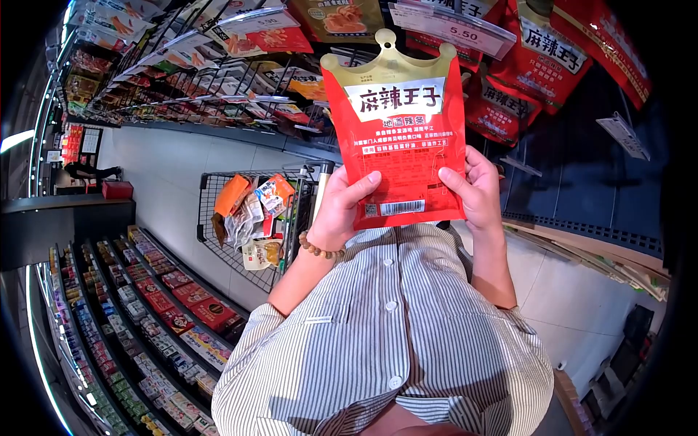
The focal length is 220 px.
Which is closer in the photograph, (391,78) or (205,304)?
(391,78)

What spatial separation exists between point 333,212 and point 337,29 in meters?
0.414

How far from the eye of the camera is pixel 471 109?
56.6 centimetres

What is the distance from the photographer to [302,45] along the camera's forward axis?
419 mm

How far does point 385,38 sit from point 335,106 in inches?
4.56

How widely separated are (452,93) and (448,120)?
0.038 m

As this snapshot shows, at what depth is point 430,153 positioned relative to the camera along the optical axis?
10.22 inches

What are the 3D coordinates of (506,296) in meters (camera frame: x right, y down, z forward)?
(0.305, 0.138, 0.296)

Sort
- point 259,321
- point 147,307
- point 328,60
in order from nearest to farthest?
point 328,60, point 259,321, point 147,307

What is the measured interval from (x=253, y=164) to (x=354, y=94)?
1.595 meters

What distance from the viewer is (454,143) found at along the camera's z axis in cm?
25.5

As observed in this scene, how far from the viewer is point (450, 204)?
294mm

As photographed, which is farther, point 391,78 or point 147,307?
point 147,307

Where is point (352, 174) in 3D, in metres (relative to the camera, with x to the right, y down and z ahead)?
(0.022, -0.060, 0.293)

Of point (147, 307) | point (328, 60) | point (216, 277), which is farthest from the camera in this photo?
point (216, 277)

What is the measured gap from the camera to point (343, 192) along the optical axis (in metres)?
0.285

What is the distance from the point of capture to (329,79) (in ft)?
0.793

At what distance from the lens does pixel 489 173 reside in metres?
0.249

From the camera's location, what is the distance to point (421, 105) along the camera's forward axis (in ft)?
0.793

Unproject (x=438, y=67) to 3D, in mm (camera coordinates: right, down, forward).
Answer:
(129, -192, 213)

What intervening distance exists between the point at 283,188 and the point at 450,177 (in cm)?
66.0

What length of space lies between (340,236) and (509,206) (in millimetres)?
645

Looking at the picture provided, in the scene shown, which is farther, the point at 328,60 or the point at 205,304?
the point at 205,304
